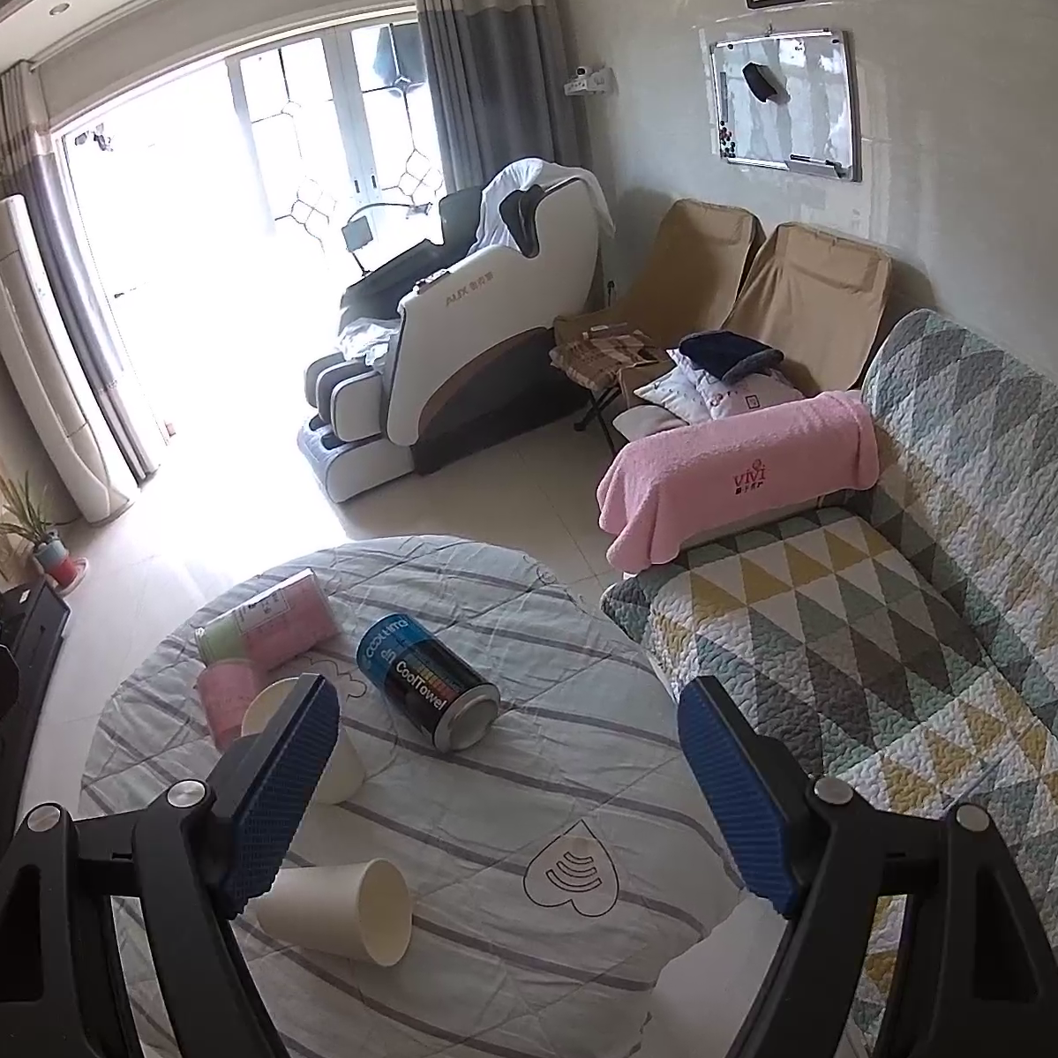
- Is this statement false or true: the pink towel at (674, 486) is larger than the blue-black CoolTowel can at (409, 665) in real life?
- true
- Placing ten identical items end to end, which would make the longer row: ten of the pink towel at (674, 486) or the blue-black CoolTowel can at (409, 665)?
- the pink towel
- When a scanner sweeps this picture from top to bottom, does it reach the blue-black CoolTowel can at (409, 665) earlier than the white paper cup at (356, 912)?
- yes
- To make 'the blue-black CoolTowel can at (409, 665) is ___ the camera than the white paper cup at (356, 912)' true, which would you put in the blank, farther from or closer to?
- farther from
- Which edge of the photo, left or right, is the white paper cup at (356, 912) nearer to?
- left
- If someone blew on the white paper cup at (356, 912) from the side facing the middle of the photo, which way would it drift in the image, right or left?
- left
